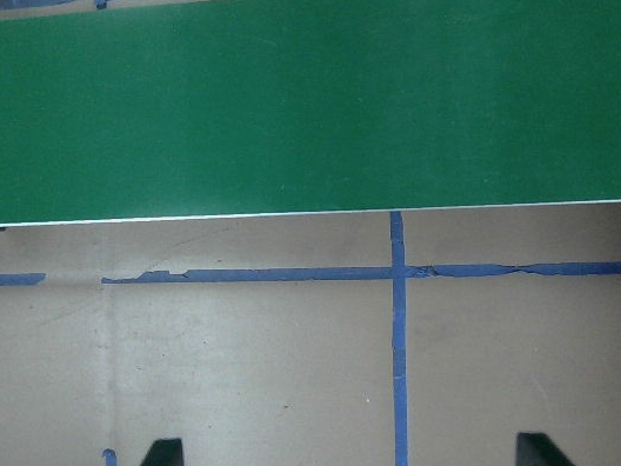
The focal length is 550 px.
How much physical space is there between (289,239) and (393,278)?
0.090 metres

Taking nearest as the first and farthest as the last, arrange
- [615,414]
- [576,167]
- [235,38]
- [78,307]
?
[576,167]
[235,38]
[615,414]
[78,307]

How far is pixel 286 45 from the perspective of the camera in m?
0.378

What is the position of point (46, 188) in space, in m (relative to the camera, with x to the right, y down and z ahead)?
(-0.190, -0.032, 0.392)

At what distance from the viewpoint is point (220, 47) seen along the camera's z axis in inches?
15.05

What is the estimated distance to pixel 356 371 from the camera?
0.443 metres

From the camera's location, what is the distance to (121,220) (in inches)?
15.19

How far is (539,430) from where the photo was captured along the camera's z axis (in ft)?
1.406

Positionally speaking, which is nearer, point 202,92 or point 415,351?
point 202,92

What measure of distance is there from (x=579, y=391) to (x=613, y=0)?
0.927 feet

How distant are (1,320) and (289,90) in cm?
32.5

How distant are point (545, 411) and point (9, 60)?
483mm

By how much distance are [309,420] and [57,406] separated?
0.726 ft

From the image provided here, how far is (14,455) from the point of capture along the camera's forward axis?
473 mm

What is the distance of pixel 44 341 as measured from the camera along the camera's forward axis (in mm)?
470

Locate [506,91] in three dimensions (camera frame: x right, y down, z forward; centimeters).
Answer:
(12.8, -9.3, 36.3)

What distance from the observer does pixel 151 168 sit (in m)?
0.385

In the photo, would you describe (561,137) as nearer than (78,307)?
Yes

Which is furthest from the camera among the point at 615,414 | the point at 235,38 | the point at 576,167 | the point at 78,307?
the point at 78,307

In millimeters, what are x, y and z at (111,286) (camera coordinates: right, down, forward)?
(-170, 46, 464)

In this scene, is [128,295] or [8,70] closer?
[8,70]

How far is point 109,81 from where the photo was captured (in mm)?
390

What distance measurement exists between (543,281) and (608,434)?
13.0 centimetres
